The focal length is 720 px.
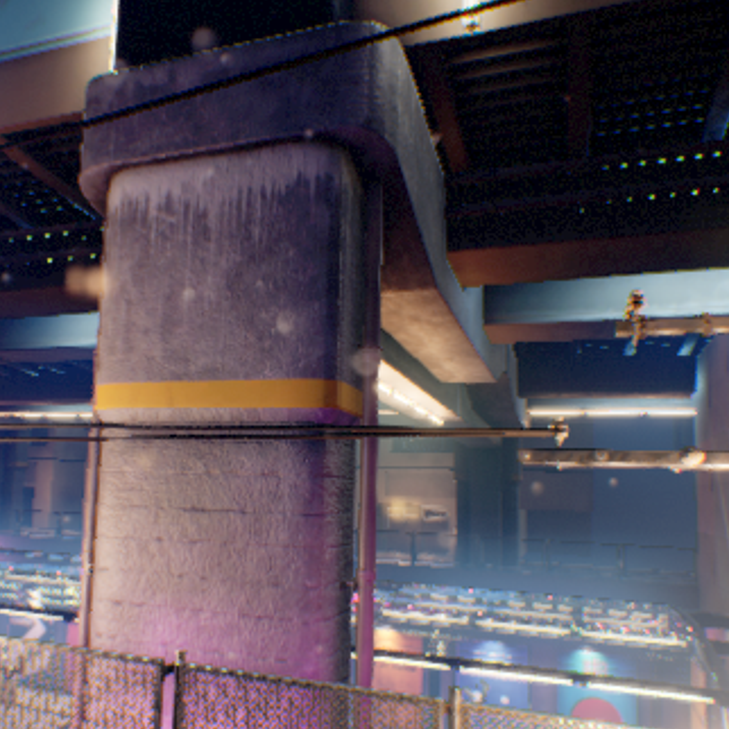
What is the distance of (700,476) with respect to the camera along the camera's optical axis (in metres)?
25.6

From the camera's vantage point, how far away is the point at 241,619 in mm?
7884

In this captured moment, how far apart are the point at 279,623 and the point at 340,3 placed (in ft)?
24.2

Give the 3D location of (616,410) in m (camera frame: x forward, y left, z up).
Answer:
(33.25, -10.73, -2.16)

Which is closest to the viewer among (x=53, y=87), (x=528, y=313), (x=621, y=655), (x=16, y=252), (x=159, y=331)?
(x=159, y=331)

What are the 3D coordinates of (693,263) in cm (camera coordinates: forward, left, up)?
(1300, -534, 161)

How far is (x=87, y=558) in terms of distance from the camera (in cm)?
894

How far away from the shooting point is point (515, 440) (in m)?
37.9

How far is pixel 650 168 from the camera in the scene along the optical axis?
11814 millimetres

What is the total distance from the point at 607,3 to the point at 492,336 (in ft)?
34.0

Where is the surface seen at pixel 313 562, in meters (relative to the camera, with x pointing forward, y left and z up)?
(7.88, 0.59, -2.21)

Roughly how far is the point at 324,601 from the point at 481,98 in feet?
24.5

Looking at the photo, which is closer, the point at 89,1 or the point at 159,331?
the point at 159,331

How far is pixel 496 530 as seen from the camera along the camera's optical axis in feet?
121

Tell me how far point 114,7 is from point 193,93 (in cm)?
780

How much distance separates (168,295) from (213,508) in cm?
268

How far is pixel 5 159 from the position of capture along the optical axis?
12.5m

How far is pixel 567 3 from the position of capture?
8937 mm

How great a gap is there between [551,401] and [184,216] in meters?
26.5

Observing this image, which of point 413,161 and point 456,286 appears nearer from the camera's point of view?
point 413,161

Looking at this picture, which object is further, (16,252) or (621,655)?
(621,655)

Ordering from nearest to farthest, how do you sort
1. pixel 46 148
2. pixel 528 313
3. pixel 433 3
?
pixel 433 3 < pixel 46 148 < pixel 528 313

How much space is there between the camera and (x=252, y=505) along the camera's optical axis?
809cm
